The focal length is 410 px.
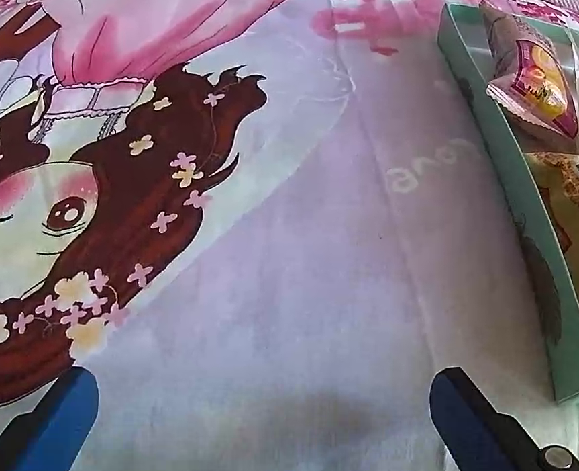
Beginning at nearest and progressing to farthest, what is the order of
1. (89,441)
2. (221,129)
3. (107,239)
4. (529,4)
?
(89,441) < (107,239) < (221,129) < (529,4)

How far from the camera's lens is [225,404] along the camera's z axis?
12.6 centimetres

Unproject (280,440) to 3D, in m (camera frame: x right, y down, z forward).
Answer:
(-0.002, 0.065, 0.120)

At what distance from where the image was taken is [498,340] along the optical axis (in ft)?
0.446

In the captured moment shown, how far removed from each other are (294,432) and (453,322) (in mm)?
69

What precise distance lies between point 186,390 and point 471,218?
13.2 centimetres

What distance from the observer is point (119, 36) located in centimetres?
24.0

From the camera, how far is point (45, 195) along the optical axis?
0.568 ft

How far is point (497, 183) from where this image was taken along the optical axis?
175mm

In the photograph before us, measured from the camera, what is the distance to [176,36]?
0.788 ft

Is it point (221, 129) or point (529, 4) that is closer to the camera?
point (221, 129)

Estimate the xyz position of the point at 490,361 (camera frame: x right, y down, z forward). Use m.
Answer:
(0.074, 0.044, 0.132)

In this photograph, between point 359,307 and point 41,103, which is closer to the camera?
point 359,307

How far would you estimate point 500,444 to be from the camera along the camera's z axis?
71 mm

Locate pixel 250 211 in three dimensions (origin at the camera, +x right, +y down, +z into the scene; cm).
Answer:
(-1.6, -1.0, 16.6)

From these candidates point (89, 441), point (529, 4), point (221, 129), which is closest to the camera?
point (89, 441)

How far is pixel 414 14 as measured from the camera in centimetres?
25.6

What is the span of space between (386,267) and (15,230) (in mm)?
166

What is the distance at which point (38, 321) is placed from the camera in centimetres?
13.9

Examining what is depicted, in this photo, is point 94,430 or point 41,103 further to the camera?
point 41,103

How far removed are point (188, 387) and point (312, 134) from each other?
4.85 inches

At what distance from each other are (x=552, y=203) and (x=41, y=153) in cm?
24.8

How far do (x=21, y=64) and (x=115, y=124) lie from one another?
0.112 meters
